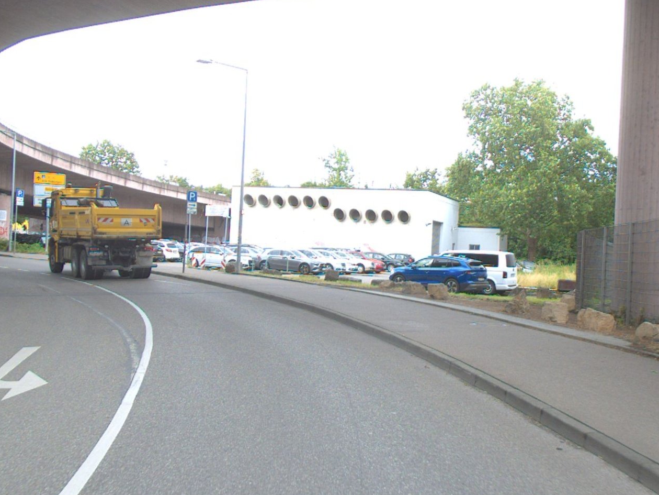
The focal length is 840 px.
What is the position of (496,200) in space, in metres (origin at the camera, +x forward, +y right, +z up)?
(78.93, 15.72, 4.23)

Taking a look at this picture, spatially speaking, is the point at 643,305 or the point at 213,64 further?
the point at 213,64

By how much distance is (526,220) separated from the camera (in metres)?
78.9

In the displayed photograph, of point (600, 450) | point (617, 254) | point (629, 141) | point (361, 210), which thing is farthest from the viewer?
point (361, 210)

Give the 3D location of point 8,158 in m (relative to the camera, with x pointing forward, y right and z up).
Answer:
(66.75, -24.77, 6.55)

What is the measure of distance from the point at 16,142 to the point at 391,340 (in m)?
48.7

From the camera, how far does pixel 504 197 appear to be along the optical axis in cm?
7687

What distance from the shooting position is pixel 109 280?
31.7 m

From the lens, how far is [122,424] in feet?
24.0

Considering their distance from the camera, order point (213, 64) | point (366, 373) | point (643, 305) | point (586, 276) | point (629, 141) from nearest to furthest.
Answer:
1. point (366, 373)
2. point (643, 305)
3. point (629, 141)
4. point (586, 276)
5. point (213, 64)

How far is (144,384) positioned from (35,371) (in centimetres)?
175

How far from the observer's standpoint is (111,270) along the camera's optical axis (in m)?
30.8

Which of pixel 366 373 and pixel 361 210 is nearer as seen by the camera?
pixel 366 373

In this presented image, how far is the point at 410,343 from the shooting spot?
41.5 ft

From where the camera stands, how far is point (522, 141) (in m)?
78.5

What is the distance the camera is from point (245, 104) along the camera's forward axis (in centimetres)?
3586

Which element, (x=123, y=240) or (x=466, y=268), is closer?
(x=123, y=240)

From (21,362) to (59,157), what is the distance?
62758mm

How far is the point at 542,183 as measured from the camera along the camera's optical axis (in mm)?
77290

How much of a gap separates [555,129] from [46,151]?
44.2m

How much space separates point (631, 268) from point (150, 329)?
1031 centimetres

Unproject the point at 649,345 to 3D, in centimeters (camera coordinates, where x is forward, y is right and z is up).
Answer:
(1184, 457, -134)

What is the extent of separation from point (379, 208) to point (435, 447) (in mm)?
68622
